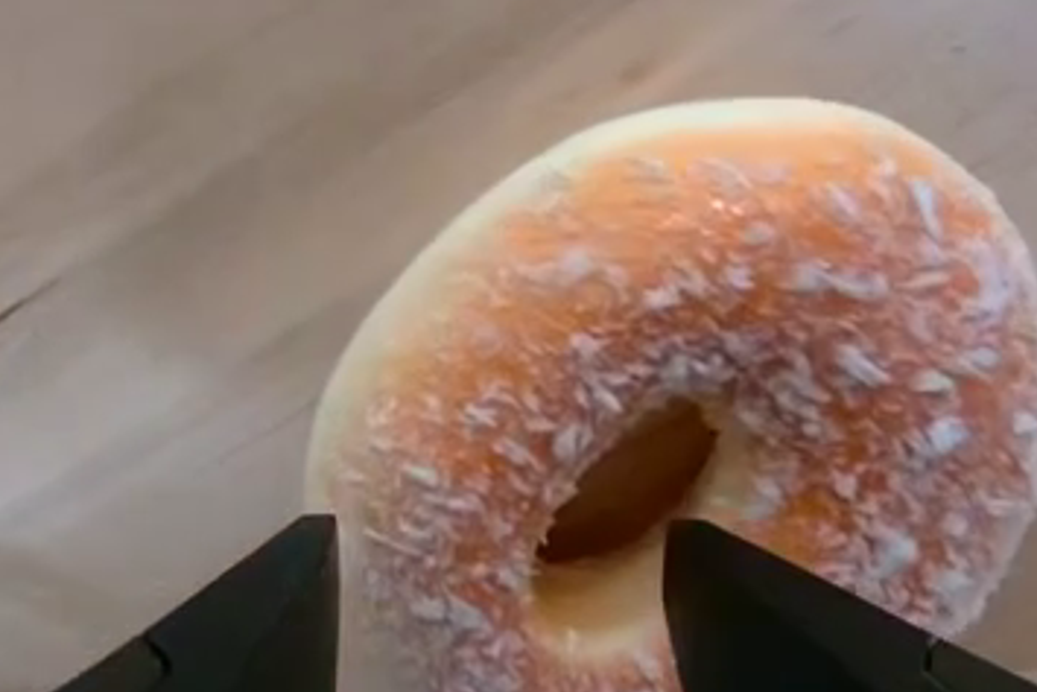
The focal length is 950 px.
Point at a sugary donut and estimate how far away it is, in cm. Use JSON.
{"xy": [714, 331], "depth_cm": 11.0}
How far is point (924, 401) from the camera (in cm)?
11.1
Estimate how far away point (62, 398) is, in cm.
16.0
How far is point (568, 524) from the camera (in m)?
0.142
